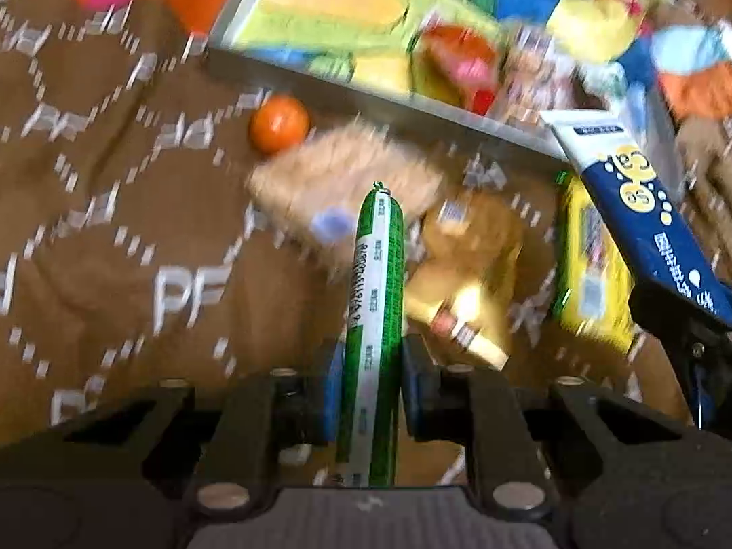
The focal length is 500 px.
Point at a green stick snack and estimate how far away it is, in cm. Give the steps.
Location: (373, 340)
Endpoints: (347, 333), (400, 336)
Size in pixels = sqrt((400 - 347)^2 + (336 - 333)^2) = 53 px
True size: about 1.5 cm
Distance from the camera = focal length * true size / size in pixels = 500 * 1.5 / 53 = 14.2 cm
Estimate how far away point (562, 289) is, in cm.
26.5
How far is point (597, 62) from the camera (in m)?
0.428
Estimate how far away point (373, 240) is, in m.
0.169
